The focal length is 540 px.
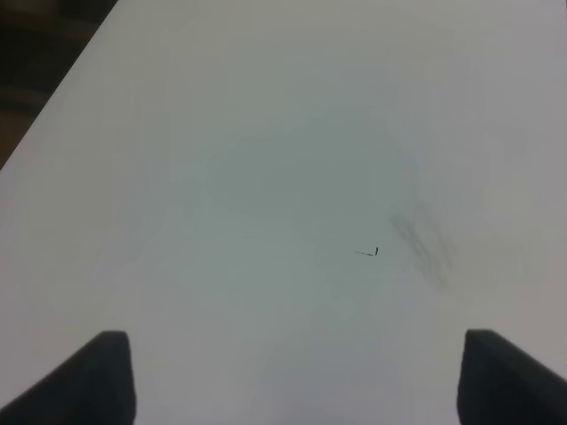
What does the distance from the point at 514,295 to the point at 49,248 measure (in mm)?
350

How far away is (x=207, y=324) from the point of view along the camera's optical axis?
1.260 ft

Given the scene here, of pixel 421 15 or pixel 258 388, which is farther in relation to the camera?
pixel 421 15

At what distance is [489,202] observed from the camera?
44.5cm

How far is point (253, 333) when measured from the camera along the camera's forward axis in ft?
1.250

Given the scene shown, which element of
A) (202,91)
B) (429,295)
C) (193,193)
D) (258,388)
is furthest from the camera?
(202,91)

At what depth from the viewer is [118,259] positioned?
1.350ft

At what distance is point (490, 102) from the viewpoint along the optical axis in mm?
501

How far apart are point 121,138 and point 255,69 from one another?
14.4 centimetres

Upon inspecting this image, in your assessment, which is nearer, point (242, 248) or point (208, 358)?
point (208, 358)

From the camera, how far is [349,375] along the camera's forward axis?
1.201 feet

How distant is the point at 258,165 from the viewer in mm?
463

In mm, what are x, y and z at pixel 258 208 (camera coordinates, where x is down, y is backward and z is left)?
(-4, -439, 20)

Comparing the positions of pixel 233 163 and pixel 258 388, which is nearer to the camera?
pixel 258 388

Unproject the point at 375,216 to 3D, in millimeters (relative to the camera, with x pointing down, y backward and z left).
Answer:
(3, -437, -74)

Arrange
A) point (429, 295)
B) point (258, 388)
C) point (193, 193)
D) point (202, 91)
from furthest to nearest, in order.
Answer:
point (202, 91)
point (193, 193)
point (429, 295)
point (258, 388)

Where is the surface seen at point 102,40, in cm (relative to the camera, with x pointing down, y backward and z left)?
(-17.1, -54.4, 18.0)

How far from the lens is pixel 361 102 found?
0.500 metres

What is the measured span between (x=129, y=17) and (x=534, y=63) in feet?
1.330

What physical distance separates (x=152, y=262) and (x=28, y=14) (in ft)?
2.524

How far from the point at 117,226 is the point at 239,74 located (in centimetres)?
19.2

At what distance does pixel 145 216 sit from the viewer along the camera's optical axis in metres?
0.433

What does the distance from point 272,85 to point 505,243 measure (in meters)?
0.248
